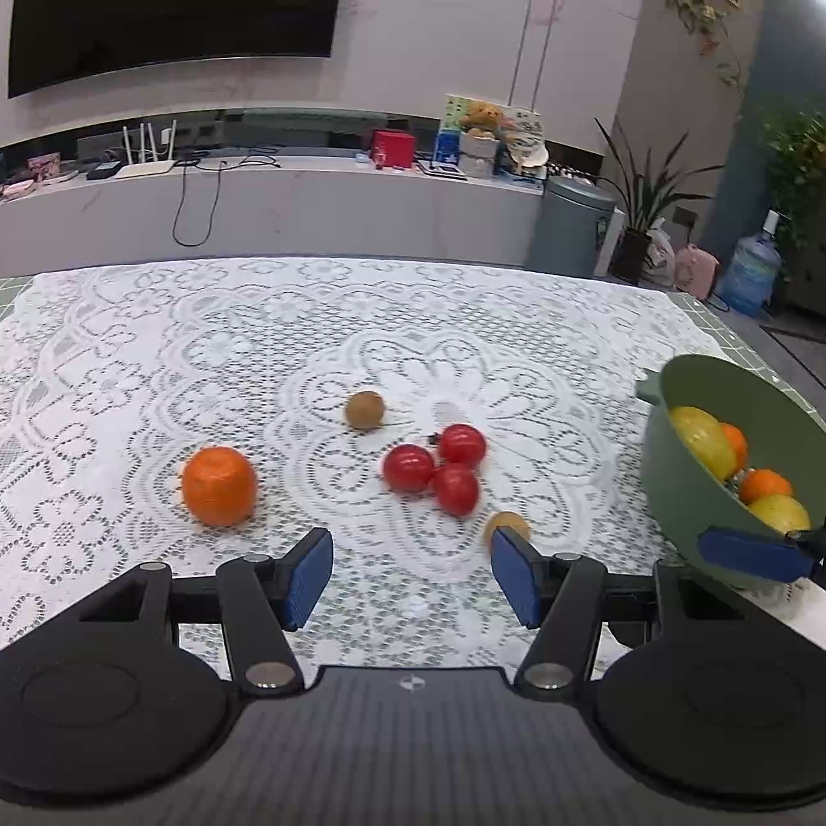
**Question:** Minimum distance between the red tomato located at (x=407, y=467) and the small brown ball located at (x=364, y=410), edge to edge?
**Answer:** about 38 millimetres

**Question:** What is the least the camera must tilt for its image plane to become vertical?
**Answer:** about 40°

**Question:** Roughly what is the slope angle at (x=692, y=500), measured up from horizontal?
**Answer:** about 77°

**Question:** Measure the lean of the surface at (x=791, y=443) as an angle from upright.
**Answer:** about 16°

